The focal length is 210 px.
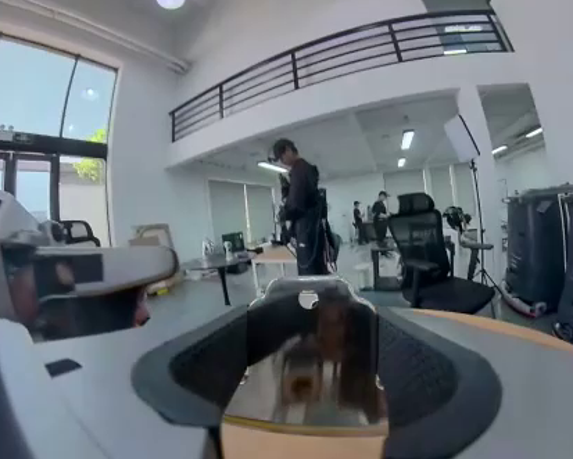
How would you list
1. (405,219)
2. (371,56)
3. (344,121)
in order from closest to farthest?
(405,219)
(371,56)
(344,121)

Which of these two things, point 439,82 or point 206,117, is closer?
point 439,82

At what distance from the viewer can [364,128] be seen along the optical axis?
11.083ft

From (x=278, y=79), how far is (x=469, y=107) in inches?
110.23

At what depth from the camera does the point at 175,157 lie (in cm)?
395.7

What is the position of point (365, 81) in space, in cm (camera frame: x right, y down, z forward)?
(98.5, -189.2, 216.2)

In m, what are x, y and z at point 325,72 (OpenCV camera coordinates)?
(0.534, -2.317, 2.563)

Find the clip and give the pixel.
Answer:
[311,362]

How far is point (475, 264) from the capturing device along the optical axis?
1219mm

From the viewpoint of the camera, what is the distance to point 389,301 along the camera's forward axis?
222.8cm

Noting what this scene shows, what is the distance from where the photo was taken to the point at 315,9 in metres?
2.38

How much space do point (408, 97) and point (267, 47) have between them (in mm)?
2569

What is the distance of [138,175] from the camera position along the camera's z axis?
3574 mm

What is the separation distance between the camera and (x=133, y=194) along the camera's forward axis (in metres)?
3.53

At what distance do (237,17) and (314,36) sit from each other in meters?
1.96

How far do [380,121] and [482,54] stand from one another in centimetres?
188.6

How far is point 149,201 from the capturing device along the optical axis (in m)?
3.79

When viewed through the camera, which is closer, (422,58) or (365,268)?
(422,58)
